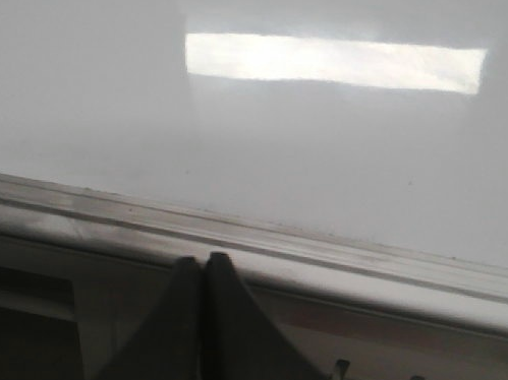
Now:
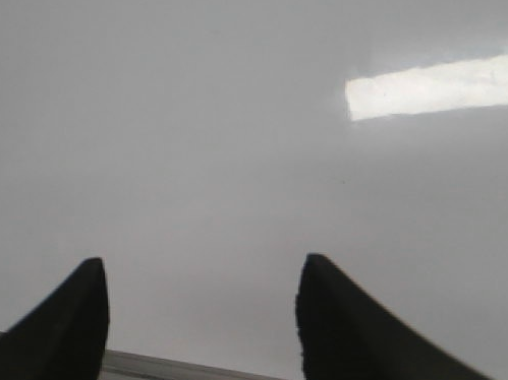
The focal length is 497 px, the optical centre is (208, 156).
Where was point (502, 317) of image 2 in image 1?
[293, 134]
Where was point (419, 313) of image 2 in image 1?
[209, 122]
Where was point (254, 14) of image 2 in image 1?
out of view
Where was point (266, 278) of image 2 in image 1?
[33, 65]
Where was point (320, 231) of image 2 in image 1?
[115, 18]
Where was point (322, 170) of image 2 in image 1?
out of view
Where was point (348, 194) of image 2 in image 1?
out of view
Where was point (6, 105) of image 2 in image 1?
out of view
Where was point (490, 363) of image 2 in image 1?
[270, 180]
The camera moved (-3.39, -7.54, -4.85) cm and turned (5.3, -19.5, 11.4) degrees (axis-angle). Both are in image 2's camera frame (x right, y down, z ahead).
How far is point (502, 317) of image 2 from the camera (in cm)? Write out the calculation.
Match in image 1: (293, 134)
Lens distortion: small
With the camera's turn undone = (293, 134) rotated by (-5.3, 19.5, -11.4) degrees = (482, 143)
Disparity in y = 143 - 317 = -174 px
Pixels from centre = 143 - 156 = -13 px
Depth = (focal length × move down - pixels from centre × move ahead) / disparity = (497 × (-7.54) - (-13) × (-4.85)) / (-174) = (-3747.38 - 63.05) / (-174) = -3810.43 / (-174) = 21.9 cm
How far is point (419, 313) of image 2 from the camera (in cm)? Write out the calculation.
Match in image 1: (209, 122)
Lens distortion: small
With the camera's turn undone = (209, 122) rotated by (-5.3, 19.5, -11.4) degrees = (381, 150)
Disparity in y = 150 - 313 = -163 px
Pixels from centre = 150 - 156 = -6 px
Depth = (focal length × move down - pixels from centre × move ahead) / disparity = (497 × (-7.54) - (-6) × (-4.85)) / (-163) = (-3747.38 - 29.1) / (-163) = -3776.48 / (-163) = 23.2 cm
